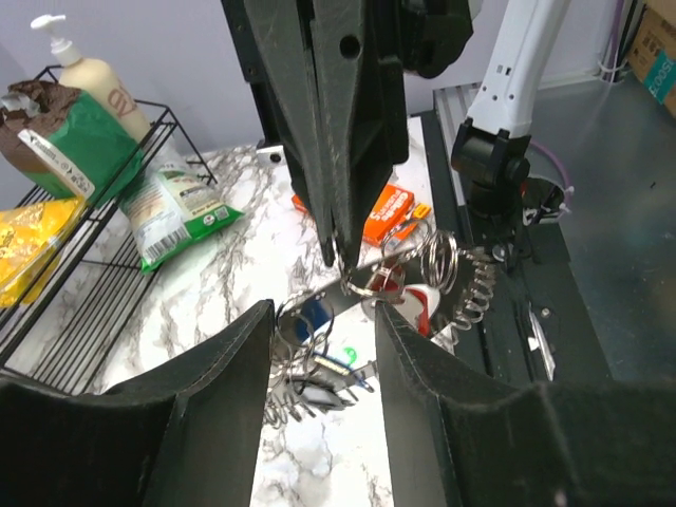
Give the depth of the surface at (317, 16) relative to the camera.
Around 154 mm.
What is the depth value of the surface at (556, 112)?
Around 693 mm.
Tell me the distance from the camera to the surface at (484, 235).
Around 578 mm.
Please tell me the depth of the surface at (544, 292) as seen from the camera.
Around 512 mm.
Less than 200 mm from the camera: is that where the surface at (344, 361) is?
No.
